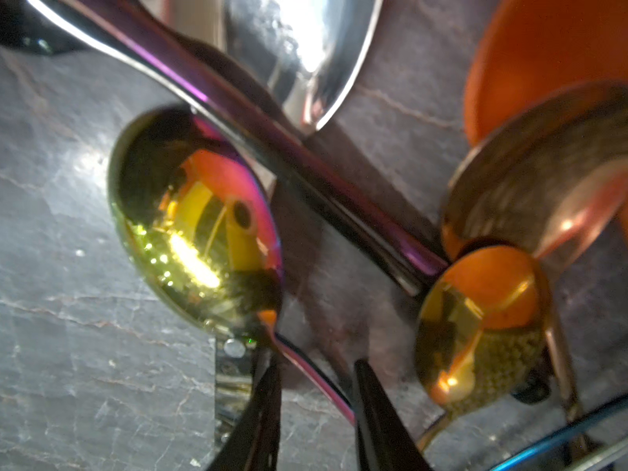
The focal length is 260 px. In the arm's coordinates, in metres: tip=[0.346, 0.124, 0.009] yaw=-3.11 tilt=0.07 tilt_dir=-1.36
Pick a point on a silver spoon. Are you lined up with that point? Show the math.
Silver spoon: pixel (310, 52)
Going straight down, the gripper lands at: (317, 382)
Offset right in the image: about -0.003 m
Offset up in the image: about 0.094 m
Image right, in the arm's axes = (cos(yaw), sin(yaw)) = (cos(-3.11), sin(-3.11)) = (-1.000, -0.032)
Image up, in the arm's axes = (-sin(yaw), cos(yaw)) = (0.032, -1.000)
Move = offset right * image right + offset up * image up = -0.003 * (-1.000, -0.032) + 0.094 * (0.032, -1.000) = (0.006, -0.094) m
Target = tip + move = (0.346, 0.124) + (0.006, -0.094) = (0.352, 0.030) m
Distance to move = sqrt(0.006^2 + (-0.094)^2) = 0.094 m
Lined up (within 0.02 m)? 0.094 >= 0.02, so no
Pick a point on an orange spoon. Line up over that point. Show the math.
Orange spoon: pixel (575, 61)
Going straight down, the gripper lands at: (317, 382)
Offset right in the image: about 0.052 m
Offset up in the image: about 0.092 m
Image right, in the arm's axes = (cos(yaw), sin(yaw)) = (cos(-3.11), sin(-3.11)) = (-1.000, -0.032)
Image up, in the arm's axes = (-sin(yaw), cos(yaw)) = (0.032, -1.000)
Move = offset right * image right + offset up * image up = 0.052 * (-1.000, -0.032) + 0.092 * (0.032, -1.000) = (-0.049, -0.094) m
Target = tip + move = (0.346, 0.124) + (-0.049, -0.094) = (0.297, 0.030) m
Distance to move = sqrt((-0.049)^2 + (-0.094)^2) = 0.106 m
Lined up to begin with (within 0.02 m)? 0.106 >= 0.02, so no
